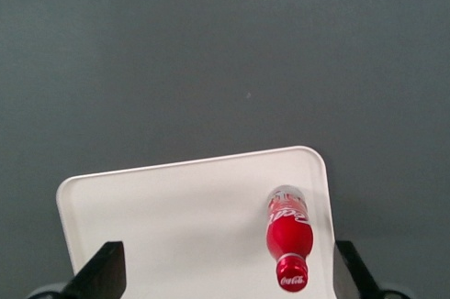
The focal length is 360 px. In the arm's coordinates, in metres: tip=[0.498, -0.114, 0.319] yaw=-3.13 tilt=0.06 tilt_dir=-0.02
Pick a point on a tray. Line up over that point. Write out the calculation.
Tray: at (189, 219)
Spot straight below the gripper: (256, 134)
Gap right in the image ~ -0.097 m
Gap up in the image ~ -0.122 m
Image right, in the arm's axes = (cos(yaw), sin(yaw)) = (cos(-3.13), sin(-3.13)) = (-1.000, -0.012)
Image up, in the arm's axes = (-sin(yaw), cos(yaw)) = (0.012, -1.000)
Move = gap right * image right + gap up * image up = -0.097 * (-1.000, -0.012) + (-0.122) * (0.012, -1.000) = (0.096, 0.123) m
Goal = tip + move = (0.498, -0.114) + (0.096, 0.123) = (0.594, 0.009) m
Distance to move = sqrt(0.096**2 + 0.123**2) = 0.156 m
Already lined up (within 0.02 m)? 0.156 >= 0.02, so no
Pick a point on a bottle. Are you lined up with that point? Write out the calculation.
Bottle: at (289, 235)
Spot straight below the gripper: (256, 134)
Gap right in the image ~ 0.038 m
Gap up in the image ~ -0.086 m
Image right, in the arm's axes = (cos(yaw), sin(yaw)) = (cos(-3.13), sin(-3.13)) = (-1.000, -0.012)
Image up, in the arm's axes = (-sin(yaw), cos(yaw)) = (0.012, -1.000)
Move = gap right * image right + gap up * image up = 0.038 * (-1.000, -0.012) + (-0.086) * (0.012, -1.000) = (-0.039, 0.086) m
Goal = tip + move = (0.498, -0.114) + (-0.039, 0.086) = (0.459, -0.028) m
Distance to move = sqrt((-0.039)**2 + 0.086**2) = 0.094 m
Lined up (within 0.02 m)? 0.094 >= 0.02, so no
